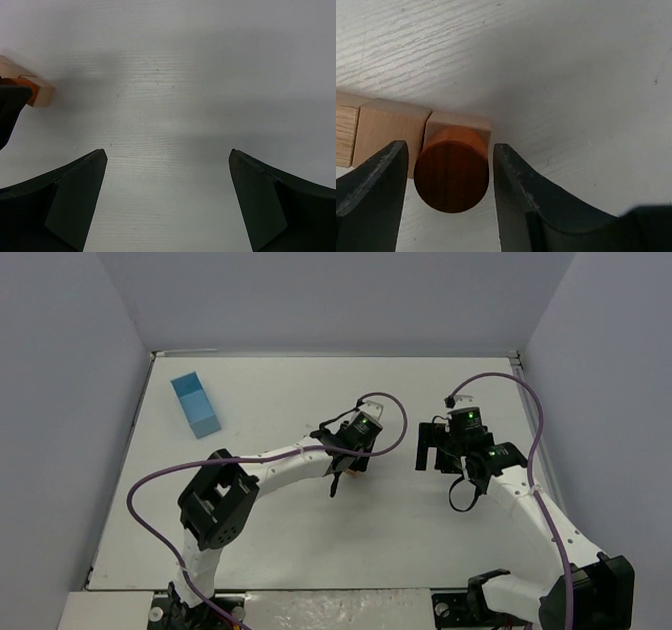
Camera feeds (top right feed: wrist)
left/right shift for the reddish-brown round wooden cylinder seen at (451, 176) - right: 0.1 cm
